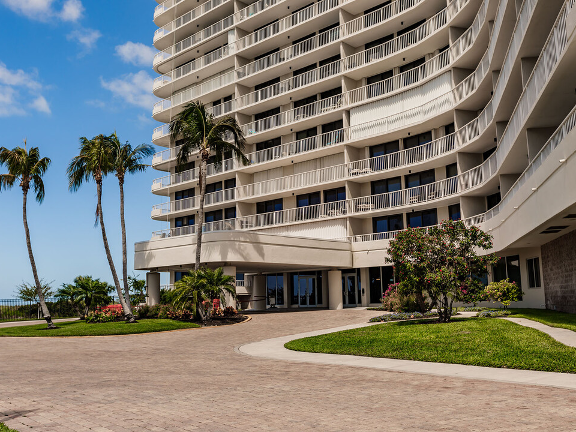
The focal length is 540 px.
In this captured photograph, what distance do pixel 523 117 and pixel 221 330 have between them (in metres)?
15.8

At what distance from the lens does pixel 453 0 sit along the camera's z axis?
1384 inches

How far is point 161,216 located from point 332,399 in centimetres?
4809

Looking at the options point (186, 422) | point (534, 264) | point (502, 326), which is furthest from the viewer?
point (534, 264)

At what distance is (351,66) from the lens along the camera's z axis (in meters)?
41.4

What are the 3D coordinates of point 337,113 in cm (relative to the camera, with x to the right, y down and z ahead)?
(381, -794, 4174)

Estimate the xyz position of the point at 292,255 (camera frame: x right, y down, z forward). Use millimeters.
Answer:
(289, 2570, 35270)

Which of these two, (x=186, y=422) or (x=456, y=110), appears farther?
(x=456, y=110)

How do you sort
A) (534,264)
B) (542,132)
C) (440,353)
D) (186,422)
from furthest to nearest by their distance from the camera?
(534,264) → (542,132) → (440,353) → (186,422)

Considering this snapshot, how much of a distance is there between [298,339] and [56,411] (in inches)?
458

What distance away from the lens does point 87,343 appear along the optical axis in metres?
20.9

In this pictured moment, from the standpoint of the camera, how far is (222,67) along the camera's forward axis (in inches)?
1997

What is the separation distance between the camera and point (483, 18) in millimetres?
30098

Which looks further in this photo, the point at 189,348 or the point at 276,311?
the point at 276,311

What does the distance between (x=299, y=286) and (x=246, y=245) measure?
11587mm

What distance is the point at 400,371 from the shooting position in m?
11.5

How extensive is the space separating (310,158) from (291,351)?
29291 mm

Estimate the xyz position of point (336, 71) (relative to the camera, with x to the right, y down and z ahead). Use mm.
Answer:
(3810, -11266, 42211)

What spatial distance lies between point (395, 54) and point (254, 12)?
1615cm

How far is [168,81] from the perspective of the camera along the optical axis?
5572cm

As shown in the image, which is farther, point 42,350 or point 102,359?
point 42,350

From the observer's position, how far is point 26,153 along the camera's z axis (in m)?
29.5

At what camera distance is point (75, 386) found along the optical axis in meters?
10.1
